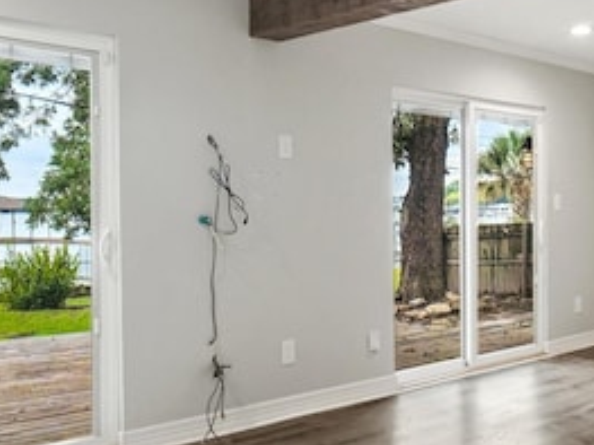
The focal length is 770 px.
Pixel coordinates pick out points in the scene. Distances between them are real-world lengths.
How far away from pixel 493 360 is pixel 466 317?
0.46 meters

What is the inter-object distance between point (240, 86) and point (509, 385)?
277cm

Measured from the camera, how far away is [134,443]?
4.11 meters

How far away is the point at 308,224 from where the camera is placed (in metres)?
4.84

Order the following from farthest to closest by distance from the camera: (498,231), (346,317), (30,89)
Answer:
(498,231) → (346,317) → (30,89)

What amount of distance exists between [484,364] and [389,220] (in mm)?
1550

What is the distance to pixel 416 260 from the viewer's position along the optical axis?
18.6 ft

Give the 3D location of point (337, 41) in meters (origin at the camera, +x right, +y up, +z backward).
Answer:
(0.27, 1.15, -5.00)

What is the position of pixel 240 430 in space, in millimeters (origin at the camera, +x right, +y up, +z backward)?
(-309, -1187, -4459)

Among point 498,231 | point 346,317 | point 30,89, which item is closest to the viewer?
point 30,89

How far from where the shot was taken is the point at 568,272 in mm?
6596

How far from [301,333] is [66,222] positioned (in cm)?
154

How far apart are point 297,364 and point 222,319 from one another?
2.02 ft

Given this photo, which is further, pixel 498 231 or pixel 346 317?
pixel 498 231

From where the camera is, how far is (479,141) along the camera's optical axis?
5966 millimetres

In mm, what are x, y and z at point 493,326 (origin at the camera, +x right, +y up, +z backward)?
(1611, -850, -6164)

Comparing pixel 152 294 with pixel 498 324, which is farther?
pixel 498 324

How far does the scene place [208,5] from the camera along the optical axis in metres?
4.42

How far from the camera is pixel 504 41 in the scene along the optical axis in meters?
5.88

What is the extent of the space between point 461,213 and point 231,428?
2499 millimetres

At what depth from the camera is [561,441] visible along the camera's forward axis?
400 centimetres

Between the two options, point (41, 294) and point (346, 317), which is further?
point (346, 317)

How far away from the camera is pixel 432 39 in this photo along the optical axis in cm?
552
